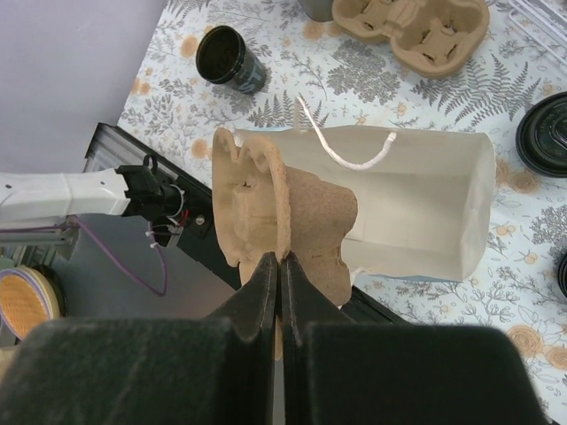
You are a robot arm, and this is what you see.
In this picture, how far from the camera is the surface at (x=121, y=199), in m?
0.554m
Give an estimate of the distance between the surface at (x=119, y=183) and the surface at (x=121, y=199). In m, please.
0.029m
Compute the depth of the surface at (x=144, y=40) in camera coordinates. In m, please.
0.799m
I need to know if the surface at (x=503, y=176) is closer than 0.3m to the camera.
No
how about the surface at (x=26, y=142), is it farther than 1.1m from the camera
No
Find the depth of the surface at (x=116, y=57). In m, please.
0.772m
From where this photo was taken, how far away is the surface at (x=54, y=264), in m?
0.901m
